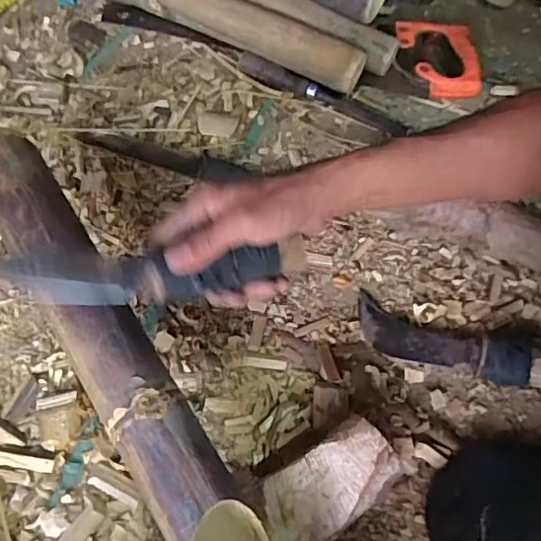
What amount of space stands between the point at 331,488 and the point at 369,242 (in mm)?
288

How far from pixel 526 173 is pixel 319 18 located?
402 mm

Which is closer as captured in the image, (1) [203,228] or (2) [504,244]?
(1) [203,228]

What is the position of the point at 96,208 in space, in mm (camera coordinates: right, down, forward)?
(-203, -69, 642)

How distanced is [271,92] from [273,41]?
5.9 cm

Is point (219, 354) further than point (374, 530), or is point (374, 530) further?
point (219, 354)

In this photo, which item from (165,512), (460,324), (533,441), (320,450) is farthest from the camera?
(460,324)

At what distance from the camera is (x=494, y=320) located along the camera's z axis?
1.961 ft

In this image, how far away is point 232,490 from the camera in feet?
1.335

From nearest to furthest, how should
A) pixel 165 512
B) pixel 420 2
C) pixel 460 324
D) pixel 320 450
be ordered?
pixel 165 512 < pixel 320 450 < pixel 460 324 < pixel 420 2

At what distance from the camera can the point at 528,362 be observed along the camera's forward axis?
54.0cm

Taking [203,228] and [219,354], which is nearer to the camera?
[203,228]

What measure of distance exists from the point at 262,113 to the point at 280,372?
0.343 m

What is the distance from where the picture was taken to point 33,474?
19.63 inches

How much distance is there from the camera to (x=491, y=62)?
0.775 m

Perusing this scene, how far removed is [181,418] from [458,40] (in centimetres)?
62.6

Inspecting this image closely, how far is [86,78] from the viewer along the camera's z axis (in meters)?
0.727

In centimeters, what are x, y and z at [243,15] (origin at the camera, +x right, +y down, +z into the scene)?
(-3.5, -31.2, 70.8)

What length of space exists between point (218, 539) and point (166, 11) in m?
0.643

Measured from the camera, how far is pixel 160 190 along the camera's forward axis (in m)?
0.663

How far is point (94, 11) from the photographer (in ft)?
2.569

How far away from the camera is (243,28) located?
711 mm

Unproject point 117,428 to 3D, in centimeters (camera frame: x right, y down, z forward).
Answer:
(-11.8, 12.3, 41.4)
